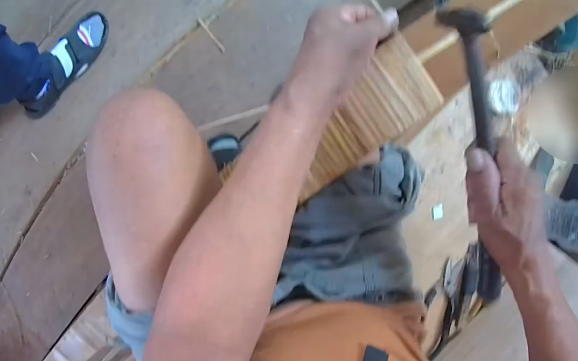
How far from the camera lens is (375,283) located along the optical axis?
317mm

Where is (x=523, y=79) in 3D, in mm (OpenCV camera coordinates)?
(429, -201, 484)

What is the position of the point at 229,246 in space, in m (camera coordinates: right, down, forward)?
(-0.039, 0.043, 0.212)

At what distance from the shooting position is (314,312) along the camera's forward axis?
30.0 cm

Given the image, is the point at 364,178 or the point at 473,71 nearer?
the point at 473,71

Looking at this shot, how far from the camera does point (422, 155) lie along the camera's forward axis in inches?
18.96

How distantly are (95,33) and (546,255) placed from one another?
2.892 feet

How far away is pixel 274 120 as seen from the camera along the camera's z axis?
0.234 m

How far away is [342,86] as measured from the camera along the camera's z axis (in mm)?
251

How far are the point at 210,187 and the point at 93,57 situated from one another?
608 millimetres

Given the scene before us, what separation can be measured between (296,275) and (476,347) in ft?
1.392

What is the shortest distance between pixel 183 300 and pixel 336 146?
0.645 feet

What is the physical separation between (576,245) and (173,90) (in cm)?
83.1

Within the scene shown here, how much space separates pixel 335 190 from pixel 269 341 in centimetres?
15.8

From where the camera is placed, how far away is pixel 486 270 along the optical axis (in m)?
0.278

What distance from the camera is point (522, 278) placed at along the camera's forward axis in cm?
21.4

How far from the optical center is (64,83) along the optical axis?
0.623 m

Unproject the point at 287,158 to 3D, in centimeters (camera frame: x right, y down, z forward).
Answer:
(-0.1, -1.6, 23.7)

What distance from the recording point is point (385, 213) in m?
0.328
